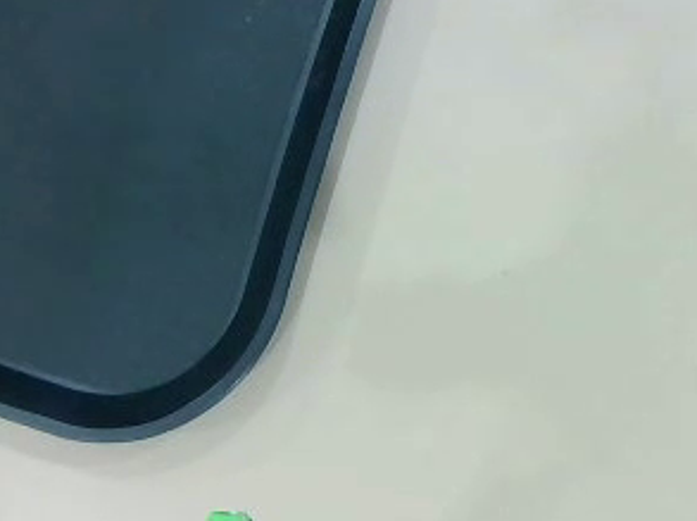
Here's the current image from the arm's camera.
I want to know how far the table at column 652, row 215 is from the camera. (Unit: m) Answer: 0.296 m or so.
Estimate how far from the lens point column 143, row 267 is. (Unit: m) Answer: Close to 0.279 m.
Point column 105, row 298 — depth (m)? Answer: Estimated at 0.277 m.
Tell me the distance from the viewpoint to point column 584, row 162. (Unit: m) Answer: Looks like 0.296 m.
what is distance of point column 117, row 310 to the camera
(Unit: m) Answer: Approximately 0.277 m.
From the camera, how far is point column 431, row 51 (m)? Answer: About 0.296 m.
